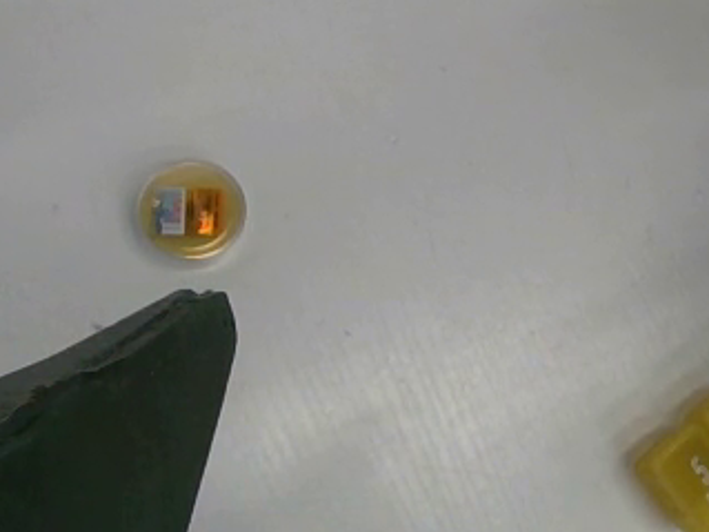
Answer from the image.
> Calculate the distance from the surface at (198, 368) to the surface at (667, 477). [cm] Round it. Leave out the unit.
25
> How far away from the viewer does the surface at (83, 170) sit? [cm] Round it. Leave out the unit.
34
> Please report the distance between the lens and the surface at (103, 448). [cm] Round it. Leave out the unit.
11
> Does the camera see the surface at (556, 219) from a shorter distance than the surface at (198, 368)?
no
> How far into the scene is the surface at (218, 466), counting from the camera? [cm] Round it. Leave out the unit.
33
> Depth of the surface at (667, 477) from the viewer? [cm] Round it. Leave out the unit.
33
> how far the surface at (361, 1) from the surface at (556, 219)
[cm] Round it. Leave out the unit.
13
